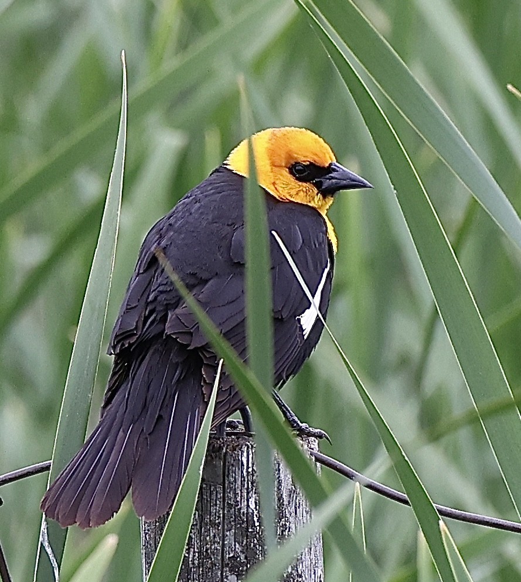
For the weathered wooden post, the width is 88 mm.
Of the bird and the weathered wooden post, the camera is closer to the weathered wooden post.
